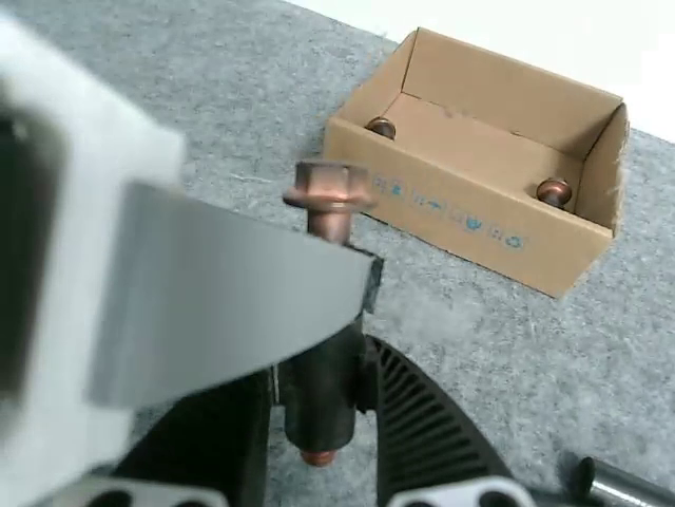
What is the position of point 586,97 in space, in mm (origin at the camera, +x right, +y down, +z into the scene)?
(162, -107, 327)

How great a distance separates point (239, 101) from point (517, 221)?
0.686ft

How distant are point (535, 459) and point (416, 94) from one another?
277 mm

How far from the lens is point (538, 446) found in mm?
199

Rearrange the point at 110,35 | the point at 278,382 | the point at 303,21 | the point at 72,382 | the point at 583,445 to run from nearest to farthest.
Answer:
the point at 72,382 < the point at 278,382 < the point at 583,445 < the point at 110,35 < the point at 303,21

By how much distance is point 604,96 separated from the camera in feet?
1.057

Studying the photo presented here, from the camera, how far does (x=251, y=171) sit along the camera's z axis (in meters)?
0.287

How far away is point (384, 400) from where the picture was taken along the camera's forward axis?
10.1cm

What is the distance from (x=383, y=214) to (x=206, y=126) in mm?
134

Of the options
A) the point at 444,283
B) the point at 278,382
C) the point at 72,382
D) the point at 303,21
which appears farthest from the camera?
the point at 303,21

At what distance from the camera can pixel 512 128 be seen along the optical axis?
0.361 m

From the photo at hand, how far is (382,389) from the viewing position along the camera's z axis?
0.344ft

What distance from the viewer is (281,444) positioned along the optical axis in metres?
0.182

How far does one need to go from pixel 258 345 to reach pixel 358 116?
0.254 m

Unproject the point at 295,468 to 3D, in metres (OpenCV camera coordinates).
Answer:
(-0.020, 0.080, 0.177)

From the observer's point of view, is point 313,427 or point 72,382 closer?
point 72,382

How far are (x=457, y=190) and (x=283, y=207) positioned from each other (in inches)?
3.83

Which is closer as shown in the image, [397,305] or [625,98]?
[397,305]

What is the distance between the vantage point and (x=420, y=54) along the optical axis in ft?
1.159

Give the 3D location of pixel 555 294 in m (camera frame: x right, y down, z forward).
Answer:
(0.110, 0.021, 0.255)

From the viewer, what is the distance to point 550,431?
20.5 cm

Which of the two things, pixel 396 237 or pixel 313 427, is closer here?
pixel 313 427

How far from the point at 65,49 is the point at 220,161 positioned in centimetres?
16.5
